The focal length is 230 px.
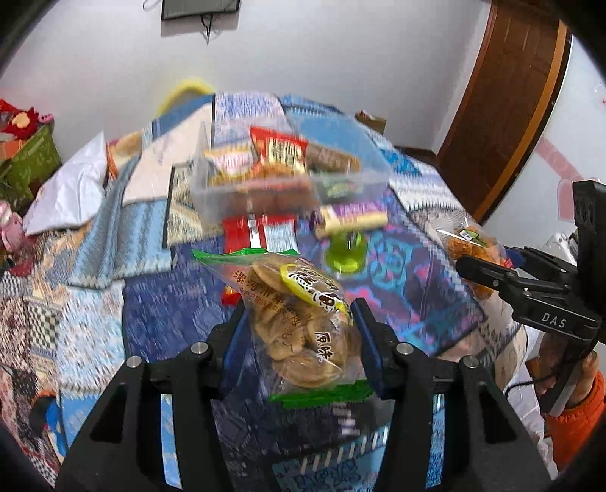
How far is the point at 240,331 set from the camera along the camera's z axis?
0.09 m

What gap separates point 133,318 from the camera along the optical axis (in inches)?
7.64

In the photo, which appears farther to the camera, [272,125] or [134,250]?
[272,125]

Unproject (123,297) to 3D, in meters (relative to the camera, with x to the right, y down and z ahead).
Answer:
(-0.211, 0.063, 0.208)

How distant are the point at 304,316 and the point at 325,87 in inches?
61.07

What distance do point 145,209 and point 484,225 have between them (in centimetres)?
151.8

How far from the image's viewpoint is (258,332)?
0.10m

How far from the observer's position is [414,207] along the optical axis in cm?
35.9

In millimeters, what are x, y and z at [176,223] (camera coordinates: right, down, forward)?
(-177, -29, 289)

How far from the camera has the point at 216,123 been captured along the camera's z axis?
43.3 cm

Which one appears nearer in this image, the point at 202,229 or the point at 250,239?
the point at 250,239

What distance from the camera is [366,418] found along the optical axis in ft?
0.49

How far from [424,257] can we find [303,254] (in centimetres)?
16.2

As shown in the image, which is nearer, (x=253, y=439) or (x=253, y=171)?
(x=253, y=439)

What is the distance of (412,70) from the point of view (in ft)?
4.03

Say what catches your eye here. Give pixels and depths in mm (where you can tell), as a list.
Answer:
- clear plastic box (289, 181)
- yellow label (313, 287): 105 mm
- green jelly cup (347, 252): 249 mm
- purple-and-cream bar (352, 220): 286 mm
- red packet (261, 235): 248 mm
- wooden door (504, 95)

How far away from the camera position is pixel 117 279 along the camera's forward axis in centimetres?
22.3

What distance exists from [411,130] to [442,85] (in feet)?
1.77
